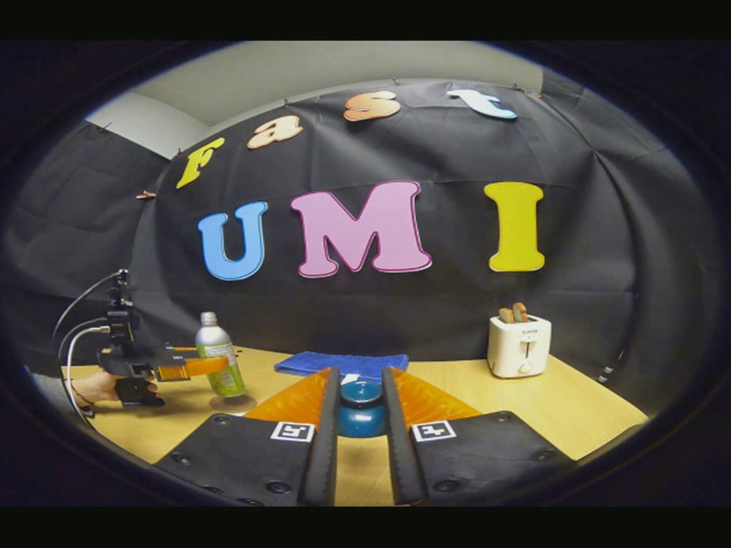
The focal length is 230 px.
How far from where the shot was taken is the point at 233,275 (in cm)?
68.7

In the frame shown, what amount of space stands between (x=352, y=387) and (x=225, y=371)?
29.1 cm

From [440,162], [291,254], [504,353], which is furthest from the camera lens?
[291,254]

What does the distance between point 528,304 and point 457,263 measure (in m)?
0.23

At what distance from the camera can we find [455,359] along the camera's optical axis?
540mm

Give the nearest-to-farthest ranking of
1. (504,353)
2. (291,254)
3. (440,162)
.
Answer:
(504,353), (440,162), (291,254)

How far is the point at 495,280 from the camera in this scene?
492 millimetres

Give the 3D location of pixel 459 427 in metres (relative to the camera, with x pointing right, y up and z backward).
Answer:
(0.036, -0.062, -0.059)

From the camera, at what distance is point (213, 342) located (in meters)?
0.29

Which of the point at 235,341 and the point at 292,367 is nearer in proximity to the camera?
the point at 292,367

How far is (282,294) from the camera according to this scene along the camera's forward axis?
2.123 ft

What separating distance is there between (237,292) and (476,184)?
0.80m

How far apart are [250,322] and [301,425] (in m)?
0.73

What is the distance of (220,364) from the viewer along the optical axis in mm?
275

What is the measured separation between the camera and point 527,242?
0.45 m

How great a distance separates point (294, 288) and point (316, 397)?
1.854 ft

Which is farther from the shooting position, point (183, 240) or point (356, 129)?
point (183, 240)

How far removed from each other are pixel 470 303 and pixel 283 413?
0.53m

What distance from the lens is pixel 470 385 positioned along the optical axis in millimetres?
383

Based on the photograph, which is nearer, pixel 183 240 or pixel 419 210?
pixel 419 210

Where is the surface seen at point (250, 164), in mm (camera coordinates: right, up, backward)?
(-387, 441, -627)

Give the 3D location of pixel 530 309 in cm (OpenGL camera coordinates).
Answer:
(42.4, -9.0, -46.4)

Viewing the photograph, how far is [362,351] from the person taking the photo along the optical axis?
60.8cm
